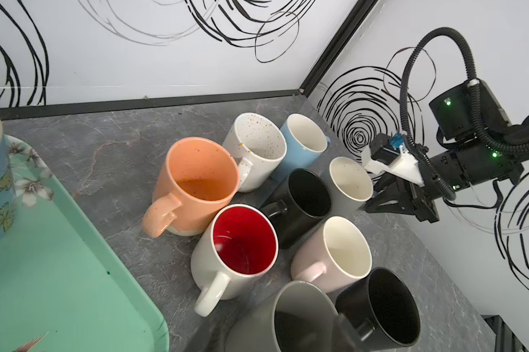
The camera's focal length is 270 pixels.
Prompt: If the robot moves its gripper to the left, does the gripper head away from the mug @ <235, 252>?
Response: No

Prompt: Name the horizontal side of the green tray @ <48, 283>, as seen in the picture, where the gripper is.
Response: Right

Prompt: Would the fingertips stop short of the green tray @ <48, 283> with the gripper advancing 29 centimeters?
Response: No

